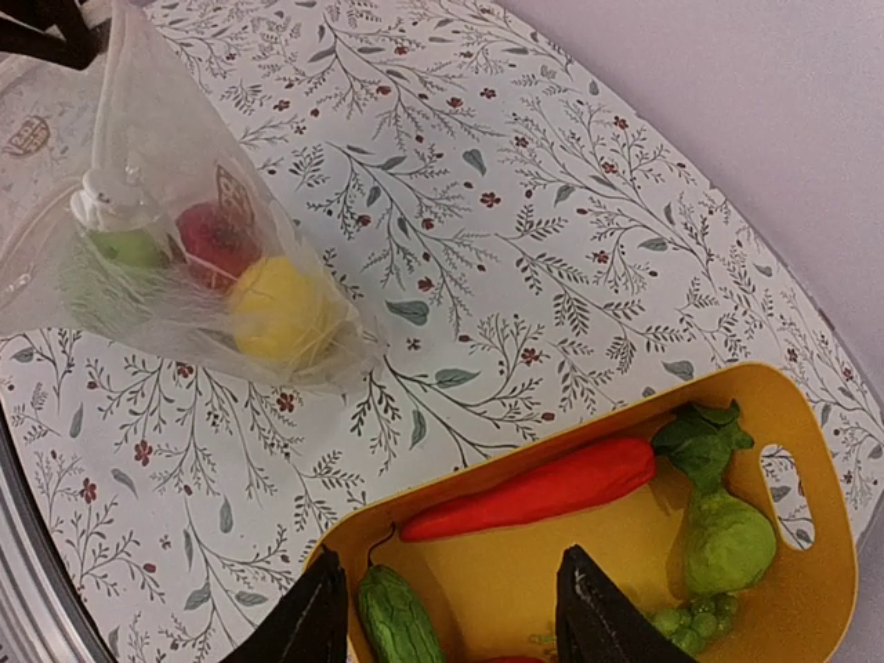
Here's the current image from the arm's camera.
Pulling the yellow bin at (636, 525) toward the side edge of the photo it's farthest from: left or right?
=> left
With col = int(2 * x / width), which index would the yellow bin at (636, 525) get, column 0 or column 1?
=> column 1
